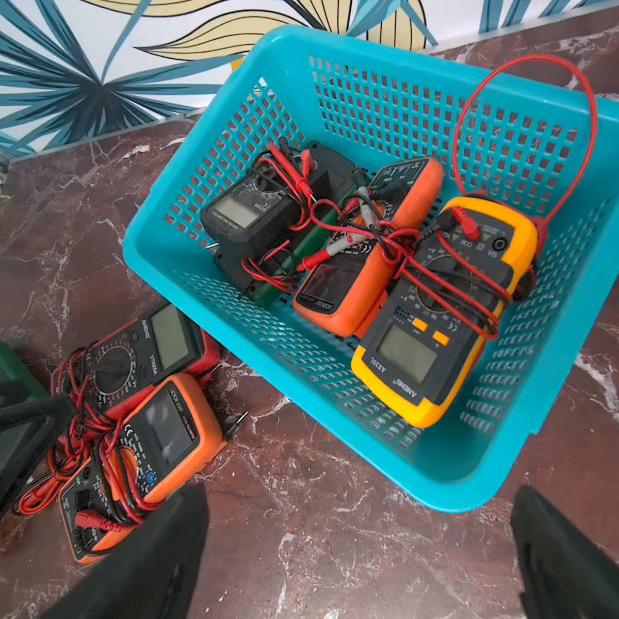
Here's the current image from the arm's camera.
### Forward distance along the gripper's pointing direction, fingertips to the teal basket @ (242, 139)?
32.9 centimeters

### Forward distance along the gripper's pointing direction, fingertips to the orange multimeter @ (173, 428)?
17.4 centimeters

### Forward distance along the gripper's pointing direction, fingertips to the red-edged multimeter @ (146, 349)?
24.3 centimeters

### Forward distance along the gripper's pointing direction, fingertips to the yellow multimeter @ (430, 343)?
12.7 centimeters

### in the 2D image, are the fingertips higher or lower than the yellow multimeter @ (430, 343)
lower

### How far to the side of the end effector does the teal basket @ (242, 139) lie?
11.7 centimeters to the left

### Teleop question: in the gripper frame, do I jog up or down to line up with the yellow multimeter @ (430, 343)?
down

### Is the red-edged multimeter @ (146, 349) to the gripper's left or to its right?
left

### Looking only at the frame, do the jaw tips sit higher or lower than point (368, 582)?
higher

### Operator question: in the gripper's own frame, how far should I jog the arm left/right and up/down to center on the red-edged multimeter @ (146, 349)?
21.9 centimeters to the left, then 11.4 centimeters down

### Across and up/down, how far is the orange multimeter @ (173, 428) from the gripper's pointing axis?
16.6 centimeters to the left, then 14.9 centimeters down

